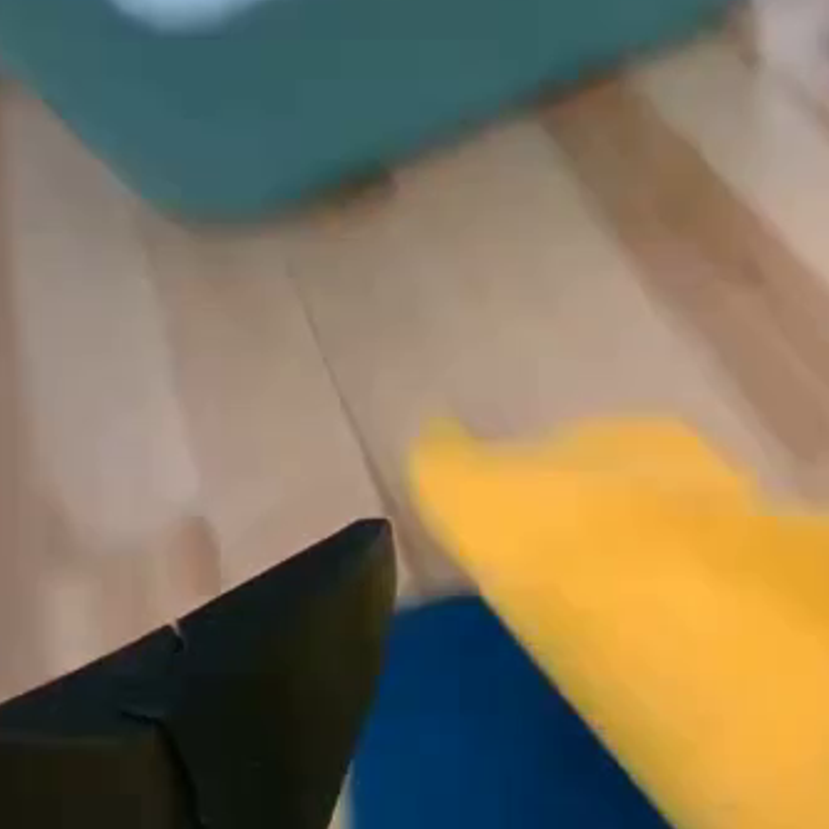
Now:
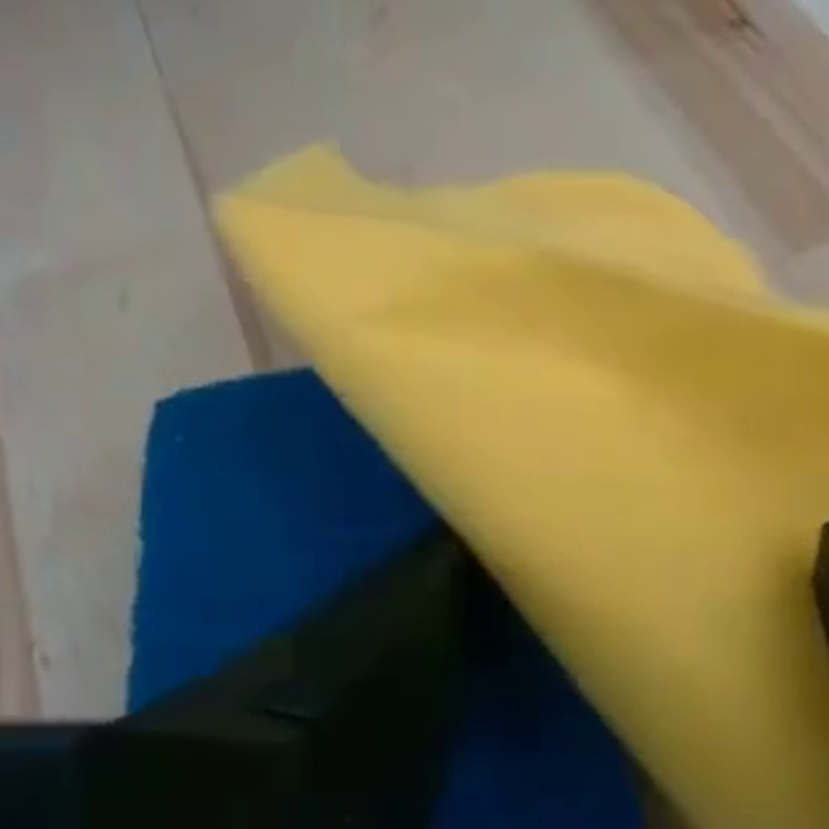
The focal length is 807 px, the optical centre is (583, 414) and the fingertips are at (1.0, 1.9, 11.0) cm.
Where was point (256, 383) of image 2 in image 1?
[436, 610]
